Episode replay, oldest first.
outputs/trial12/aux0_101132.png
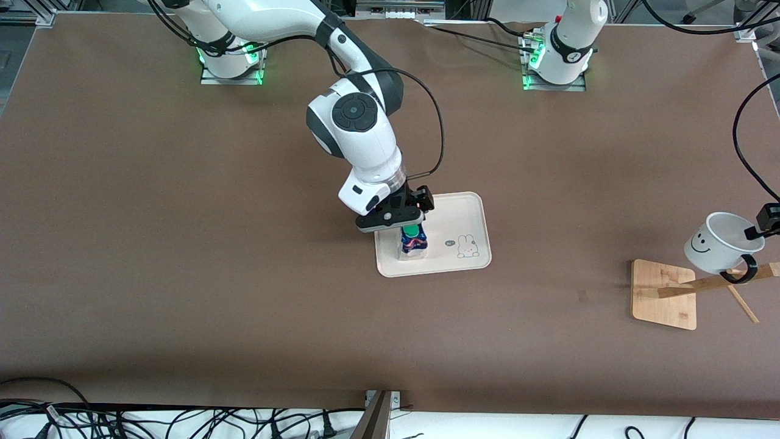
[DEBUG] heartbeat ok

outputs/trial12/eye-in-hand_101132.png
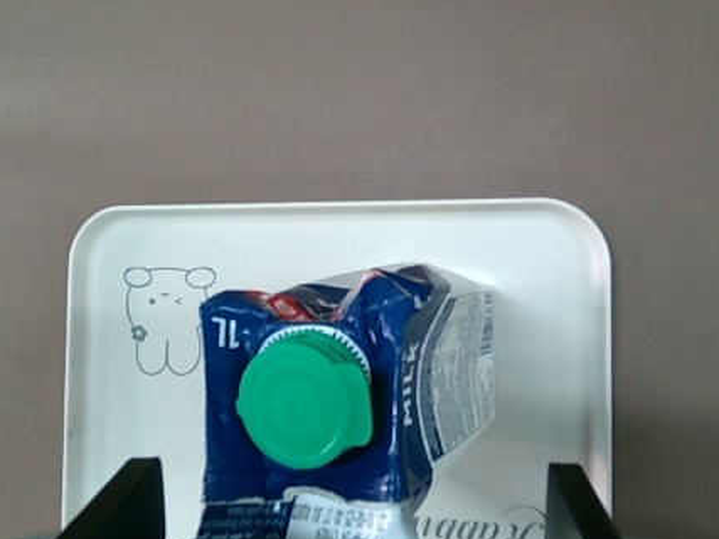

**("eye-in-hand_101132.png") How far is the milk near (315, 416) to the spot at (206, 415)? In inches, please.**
About 1.2 in

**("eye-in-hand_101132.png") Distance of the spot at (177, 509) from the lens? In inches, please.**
About 15.3 in

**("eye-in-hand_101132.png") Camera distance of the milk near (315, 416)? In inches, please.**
About 6.1 in

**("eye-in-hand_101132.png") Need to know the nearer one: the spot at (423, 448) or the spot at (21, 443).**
The spot at (423, 448)

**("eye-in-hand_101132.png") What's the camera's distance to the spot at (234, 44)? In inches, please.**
About 15.2 in

